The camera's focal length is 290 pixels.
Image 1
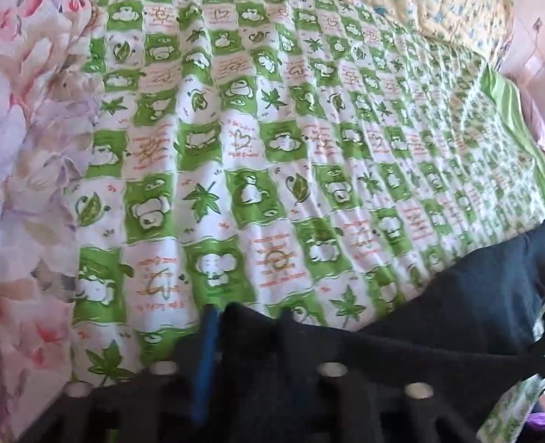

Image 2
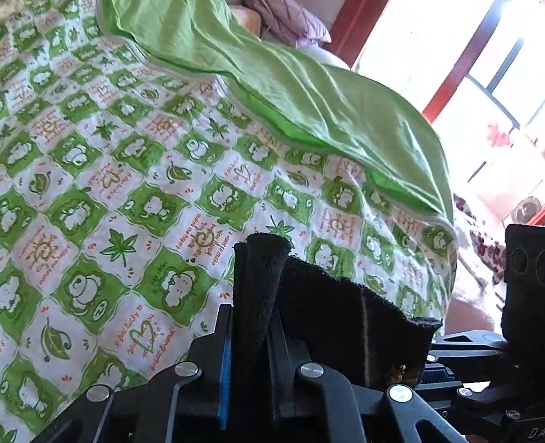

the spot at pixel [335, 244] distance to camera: 0.246 m.
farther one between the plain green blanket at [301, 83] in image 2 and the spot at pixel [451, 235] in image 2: The plain green blanket at [301, 83] in image 2.
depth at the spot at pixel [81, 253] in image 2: 0.167 m.
